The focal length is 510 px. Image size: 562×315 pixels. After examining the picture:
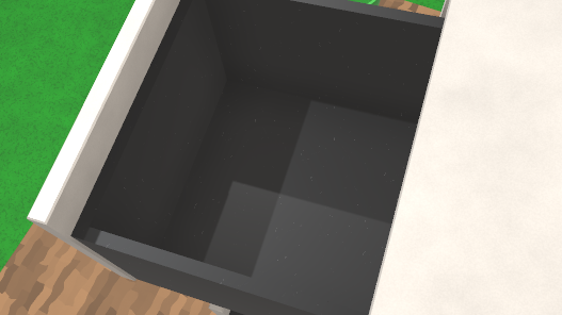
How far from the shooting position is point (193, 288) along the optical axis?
320 millimetres

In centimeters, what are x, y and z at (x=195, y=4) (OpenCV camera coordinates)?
(-5.7, -10.2, 34.9)

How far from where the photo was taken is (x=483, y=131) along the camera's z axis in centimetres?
24.0

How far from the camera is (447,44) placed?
0.857 ft

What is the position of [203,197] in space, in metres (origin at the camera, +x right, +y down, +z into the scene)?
(-0.062, 0.032, 0.404)

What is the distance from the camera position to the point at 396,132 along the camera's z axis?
1.370ft

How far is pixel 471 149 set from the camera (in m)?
0.236

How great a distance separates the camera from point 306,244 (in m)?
0.382

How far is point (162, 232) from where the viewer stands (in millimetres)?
387

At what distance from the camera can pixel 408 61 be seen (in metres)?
0.355

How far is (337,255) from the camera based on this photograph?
0.377 meters
